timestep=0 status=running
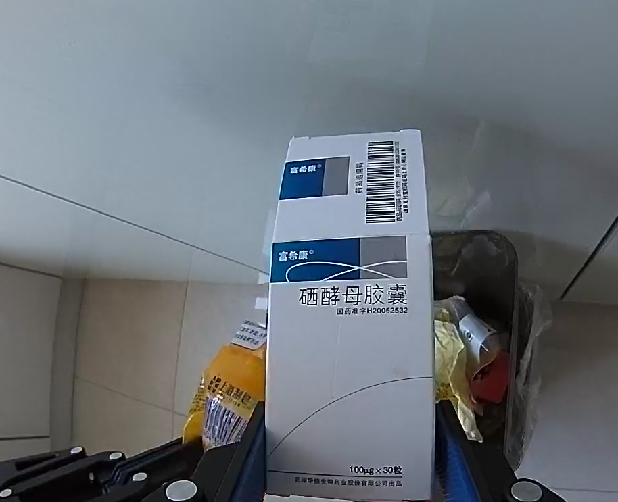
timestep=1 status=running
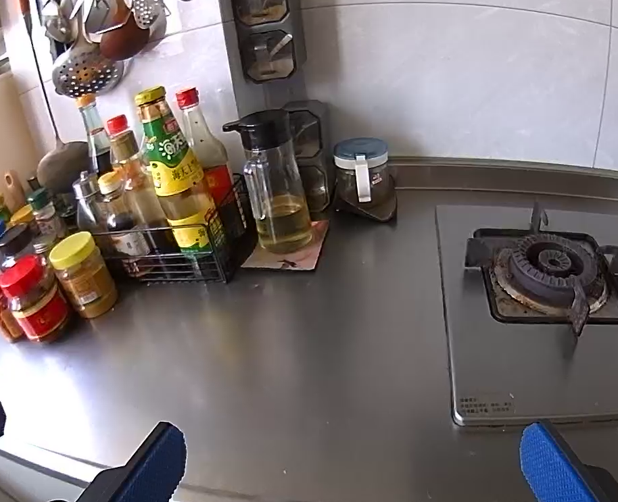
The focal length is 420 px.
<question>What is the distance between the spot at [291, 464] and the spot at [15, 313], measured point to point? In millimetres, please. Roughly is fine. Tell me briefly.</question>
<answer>About 438 mm.</answer>
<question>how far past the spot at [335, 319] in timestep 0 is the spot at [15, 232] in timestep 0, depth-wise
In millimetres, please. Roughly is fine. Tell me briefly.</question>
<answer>Estimated 340 mm.</answer>
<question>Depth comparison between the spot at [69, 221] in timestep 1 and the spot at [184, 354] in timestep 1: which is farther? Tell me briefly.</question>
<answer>The spot at [69, 221] in timestep 1 is further away.</answer>
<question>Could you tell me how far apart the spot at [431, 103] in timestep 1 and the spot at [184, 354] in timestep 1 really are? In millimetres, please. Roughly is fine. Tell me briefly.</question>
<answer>Around 540 mm, point to point.</answer>
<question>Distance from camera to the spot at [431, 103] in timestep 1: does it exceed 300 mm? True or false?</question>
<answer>True.</answer>
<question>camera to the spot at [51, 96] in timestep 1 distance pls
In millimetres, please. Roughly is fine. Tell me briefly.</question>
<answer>Its depth is about 566 mm.</answer>
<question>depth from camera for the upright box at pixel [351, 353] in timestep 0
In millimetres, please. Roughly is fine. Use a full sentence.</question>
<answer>The camera is 102 mm from the upright box at pixel [351, 353] in timestep 0.</answer>
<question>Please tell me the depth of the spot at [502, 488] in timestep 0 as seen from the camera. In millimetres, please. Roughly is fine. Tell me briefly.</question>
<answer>That's 68 mm.</answer>
